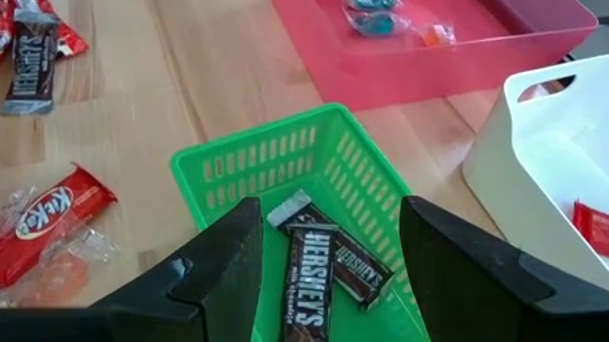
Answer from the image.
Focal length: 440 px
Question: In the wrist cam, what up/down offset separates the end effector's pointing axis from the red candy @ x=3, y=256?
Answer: That's 0.077 m down, gripper frame.

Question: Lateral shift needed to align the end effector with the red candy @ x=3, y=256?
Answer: Around 0.167 m left.

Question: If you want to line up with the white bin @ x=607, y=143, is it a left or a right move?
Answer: Confirmed: right.

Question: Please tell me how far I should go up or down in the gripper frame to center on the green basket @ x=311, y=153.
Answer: The gripper should go 0.049 m down.

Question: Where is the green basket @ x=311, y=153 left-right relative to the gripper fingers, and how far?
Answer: I'd say 0.005 m left.

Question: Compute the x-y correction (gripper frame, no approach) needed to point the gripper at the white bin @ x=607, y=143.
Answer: It's 0.233 m right and 0.062 m down.

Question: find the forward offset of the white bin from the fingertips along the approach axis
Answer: 0.229 m along the approach axis.

